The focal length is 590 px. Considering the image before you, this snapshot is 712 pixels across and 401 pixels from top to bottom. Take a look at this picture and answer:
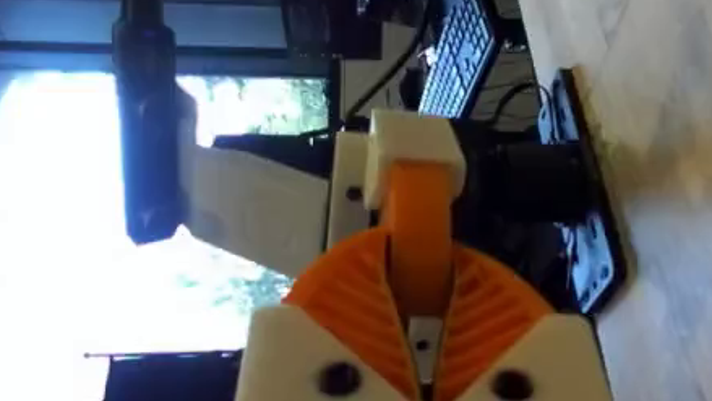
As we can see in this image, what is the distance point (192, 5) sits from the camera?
2.977 meters

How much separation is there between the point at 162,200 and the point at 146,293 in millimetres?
2264

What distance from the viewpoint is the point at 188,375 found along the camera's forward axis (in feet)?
6.514

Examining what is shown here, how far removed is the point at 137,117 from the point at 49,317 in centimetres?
236.2

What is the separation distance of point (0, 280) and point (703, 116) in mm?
2676

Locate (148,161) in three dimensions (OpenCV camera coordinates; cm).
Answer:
(-11.0, -2.1, 33.2)

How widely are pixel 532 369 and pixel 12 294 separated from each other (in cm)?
267.3

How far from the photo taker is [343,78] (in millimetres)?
2869

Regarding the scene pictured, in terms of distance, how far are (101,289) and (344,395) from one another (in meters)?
2.538

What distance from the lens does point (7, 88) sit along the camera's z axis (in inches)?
114.45

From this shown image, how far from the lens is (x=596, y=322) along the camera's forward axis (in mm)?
427

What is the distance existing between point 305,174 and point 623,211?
22.0cm

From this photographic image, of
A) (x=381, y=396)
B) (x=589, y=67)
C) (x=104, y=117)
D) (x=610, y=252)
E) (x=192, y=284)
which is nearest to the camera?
(x=381, y=396)

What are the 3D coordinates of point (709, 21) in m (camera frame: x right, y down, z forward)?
(0.182, -0.092, 0.291)

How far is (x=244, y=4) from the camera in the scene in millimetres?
2984

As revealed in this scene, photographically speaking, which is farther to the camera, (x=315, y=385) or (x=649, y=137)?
(x=649, y=137)

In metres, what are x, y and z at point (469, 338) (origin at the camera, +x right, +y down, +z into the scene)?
(0.031, 0.037, 0.157)

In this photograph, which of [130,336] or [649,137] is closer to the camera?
[649,137]

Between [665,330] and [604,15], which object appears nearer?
[665,330]

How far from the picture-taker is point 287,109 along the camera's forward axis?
9.816 feet

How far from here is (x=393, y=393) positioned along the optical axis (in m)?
0.137

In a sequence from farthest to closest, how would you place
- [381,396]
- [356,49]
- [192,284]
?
[192,284]
[356,49]
[381,396]

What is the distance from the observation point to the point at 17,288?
2430 millimetres
